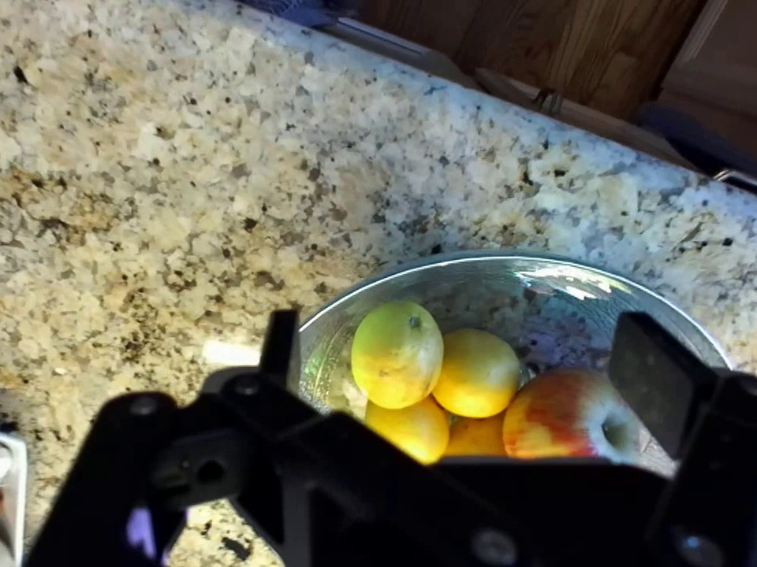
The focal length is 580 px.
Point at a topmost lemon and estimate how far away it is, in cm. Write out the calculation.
Position in the image: (398, 337)
Edge pixels: (397, 301), (397, 408)
Size in pixels = 408 - 301 = 107 px
Actual size ~ 6.5 cm
Distance from the camera = focal length * actual size / size in pixels = 580 * 6.5 / 107 = 35.2 cm
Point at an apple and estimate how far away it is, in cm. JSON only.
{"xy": [570, 418], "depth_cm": 33.7}
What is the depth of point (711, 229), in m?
0.37
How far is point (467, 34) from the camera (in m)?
1.28
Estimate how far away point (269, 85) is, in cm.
35.4
